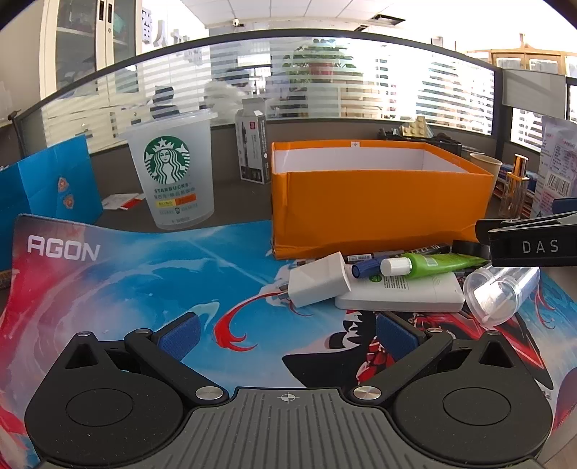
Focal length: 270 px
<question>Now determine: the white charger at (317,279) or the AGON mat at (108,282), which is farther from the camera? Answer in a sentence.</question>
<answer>In this photo, of the white charger at (317,279) and the AGON mat at (108,282), the more distant one is the AGON mat.</answer>
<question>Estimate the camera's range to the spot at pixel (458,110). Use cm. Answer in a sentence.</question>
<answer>The z-distance from the camera to the spot at pixel (458,110) is 54.3 cm.</answer>
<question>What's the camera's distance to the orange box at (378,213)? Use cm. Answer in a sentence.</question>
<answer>In this image, the depth of the orange box at (378,213) is roughly 28.4 cm.</answer>
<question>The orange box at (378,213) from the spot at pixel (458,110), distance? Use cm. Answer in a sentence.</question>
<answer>distance from the orange box at (378,213) to the spot at pixel (458,110) is roughly 54.6 cm</answer>
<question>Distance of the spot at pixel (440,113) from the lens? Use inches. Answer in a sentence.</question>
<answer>From where the picture was taken, the spot at pixel (440,113) is about 21.7 in away.</answer>
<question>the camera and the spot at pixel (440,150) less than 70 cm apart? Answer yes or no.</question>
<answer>yes</answer>
